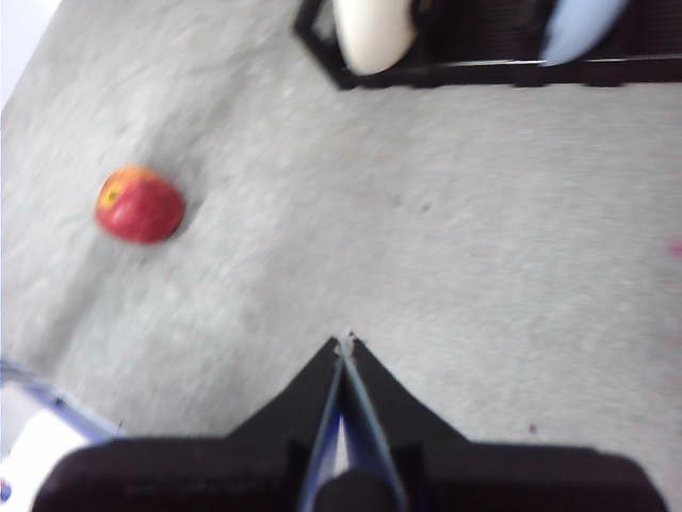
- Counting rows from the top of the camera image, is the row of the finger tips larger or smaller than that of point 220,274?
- Larger
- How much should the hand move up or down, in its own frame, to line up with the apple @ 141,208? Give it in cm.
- Down by 4.7 cm
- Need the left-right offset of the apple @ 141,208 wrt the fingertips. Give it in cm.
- Left by 18.9 cm
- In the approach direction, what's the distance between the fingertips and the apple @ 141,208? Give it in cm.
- 30.9 cm
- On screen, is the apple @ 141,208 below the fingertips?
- No
